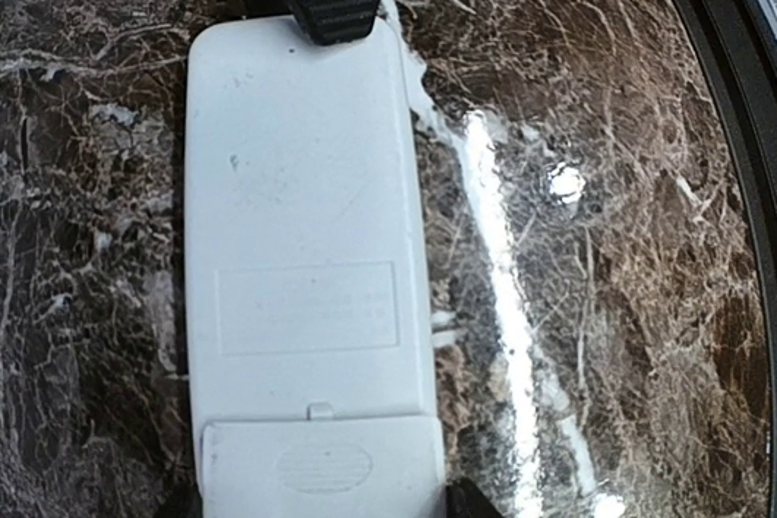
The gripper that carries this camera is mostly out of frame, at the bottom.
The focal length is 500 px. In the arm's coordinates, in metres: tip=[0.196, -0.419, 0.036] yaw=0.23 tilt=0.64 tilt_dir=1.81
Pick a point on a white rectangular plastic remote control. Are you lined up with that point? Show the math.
White rectangular plastic remote control: at (319, 457)
Going straight down, the gripper lands at: (327, 506)
Offset right in the picture ≈ -0.002 m
Offset up in the picture ≈ 0.011 m
Picture right, in the arm's axes = (cos(yaw), sin(yaw)) = (cos(0.23), sin(0.23)) = (0.974, 0.228)
Picture up, in the arm's axes = (-sin(yaw), cos(yaw)) = (-0.228, 0.974)
Move = offset right * picture right + offset up * picture up = -0.002 * (0.974, 0.228) + 0.011 * (-0.228, 0.974) = (-0.004, 0.010) m
Target = tip + move = (0.196, -0.419) + (-0.004, 0.010) = (0.192, -0.409) m
Distance to move = sqrt((-0.004)^2 + 0.010^2) = 0.011 m
Lined up (within 0.02 m)? 0.011 < 0.02, so yes
